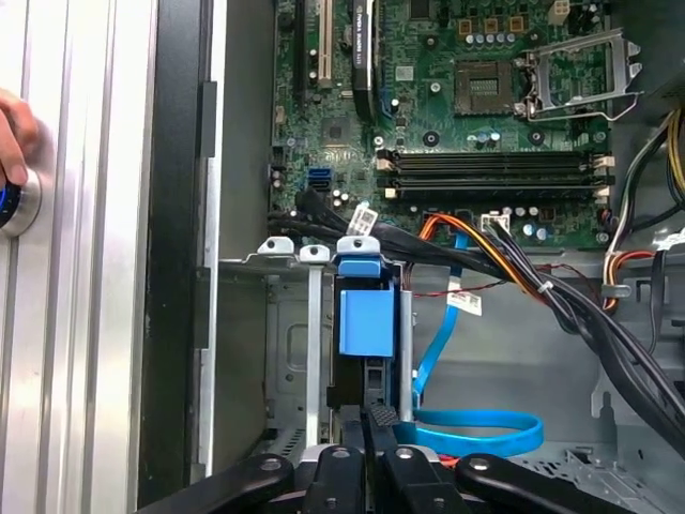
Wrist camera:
**In this photo, does the disk at pixel (366,321) lie less than 0.2 meters from the point the shot was taken from?**
yes

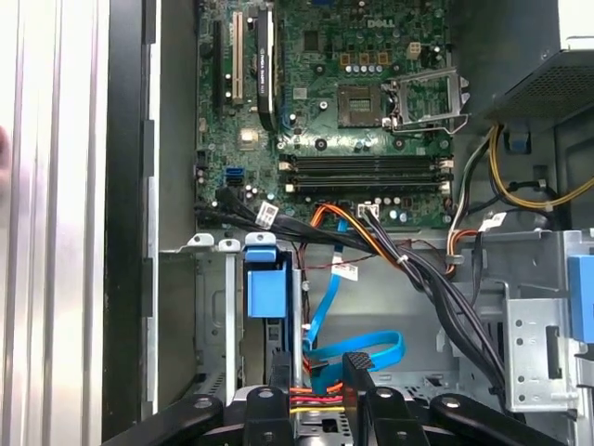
**In this photo, does pixel (151,385) lie less than 0.1 meters from the point the shot was taken from?**
no

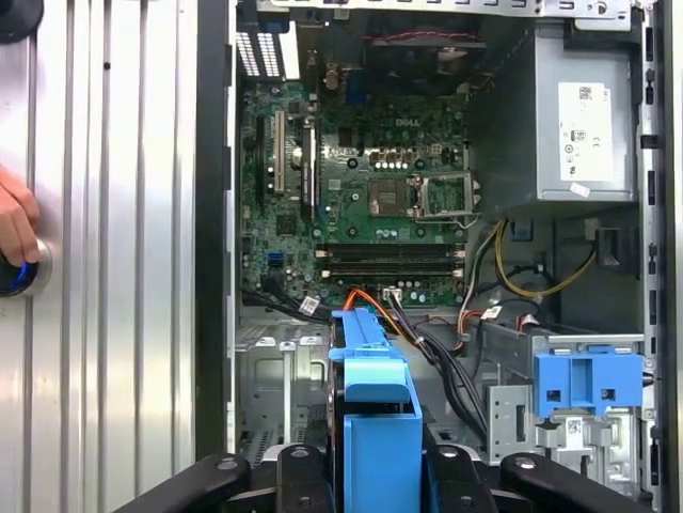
**In this photo, does pixel (132,444) lie less than 0.35 meters from the point the shot was taken from?**
no

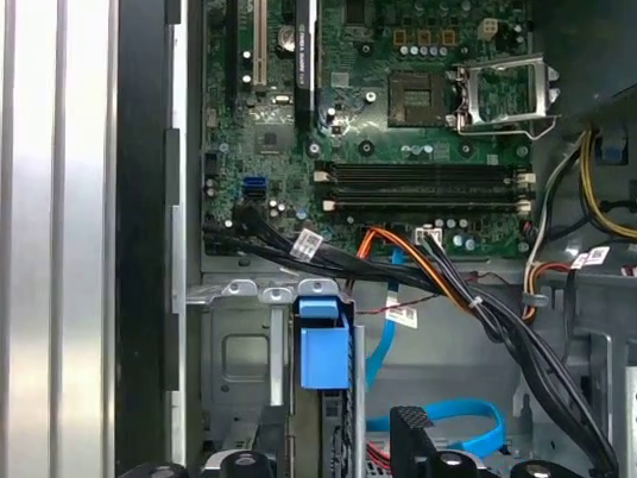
**In this photo, does the disk at pixel (325,360) lie less than 0.42 meters from the point the shot was taken from?**
yes

